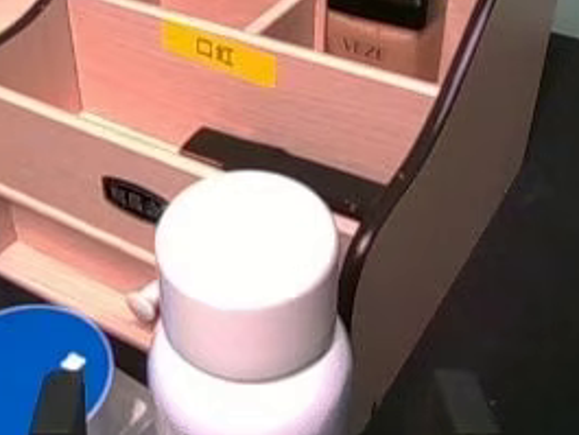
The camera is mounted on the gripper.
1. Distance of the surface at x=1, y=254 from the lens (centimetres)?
35.5 centimetres
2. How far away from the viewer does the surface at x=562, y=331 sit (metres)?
0.339 metres
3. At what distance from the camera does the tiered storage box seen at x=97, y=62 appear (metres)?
0.345 metres
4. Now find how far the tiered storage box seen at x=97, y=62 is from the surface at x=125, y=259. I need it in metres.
0.086 metres
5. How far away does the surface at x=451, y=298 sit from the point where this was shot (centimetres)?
35.1 centimetres
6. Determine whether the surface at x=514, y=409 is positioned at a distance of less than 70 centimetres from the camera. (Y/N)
Y
